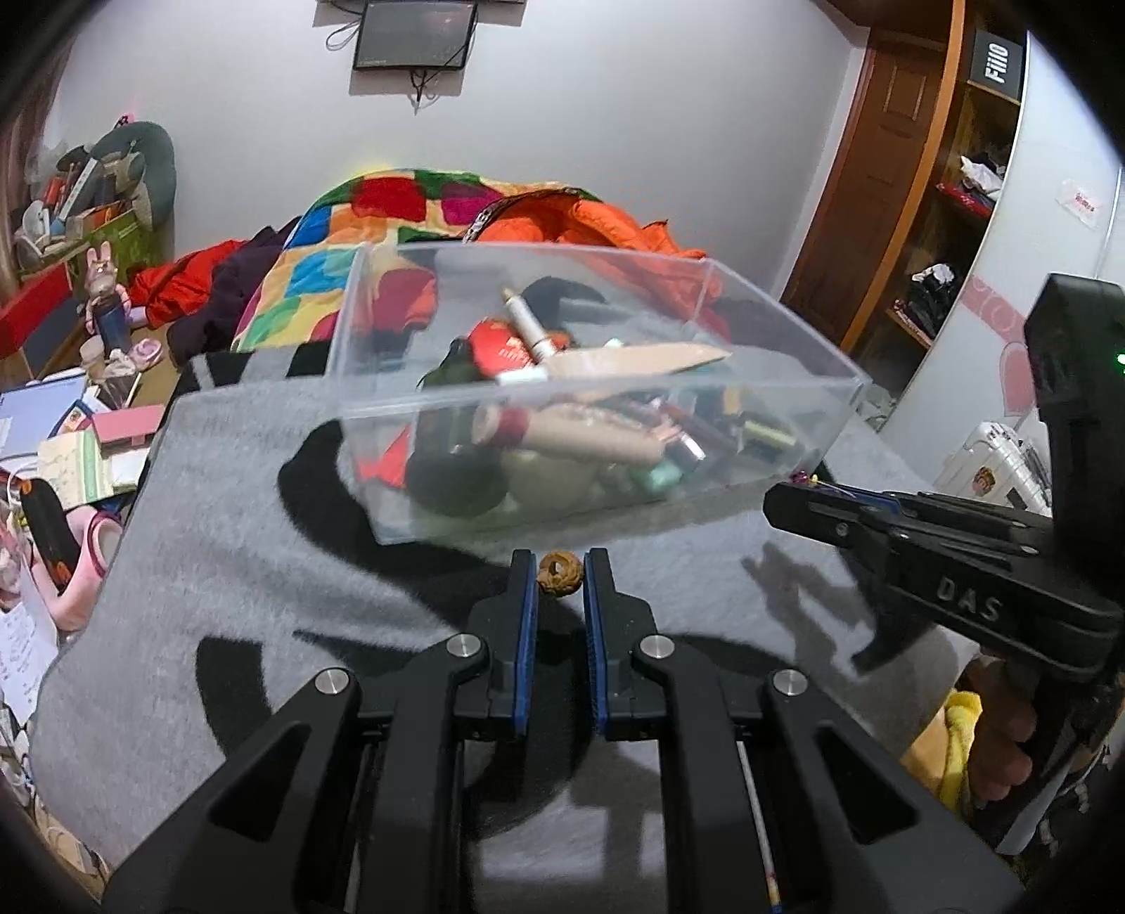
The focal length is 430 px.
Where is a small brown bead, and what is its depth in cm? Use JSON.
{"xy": [559, 572], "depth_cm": 12.0}
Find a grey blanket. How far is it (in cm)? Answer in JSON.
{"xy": [232, 562], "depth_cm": 13.3}
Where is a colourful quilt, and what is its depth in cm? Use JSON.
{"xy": [394, 204], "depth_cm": 67.1}
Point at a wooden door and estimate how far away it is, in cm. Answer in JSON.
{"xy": [879, 176], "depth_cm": 134.1}
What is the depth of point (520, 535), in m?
0.176
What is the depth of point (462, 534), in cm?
17.0
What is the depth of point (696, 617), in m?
0.157
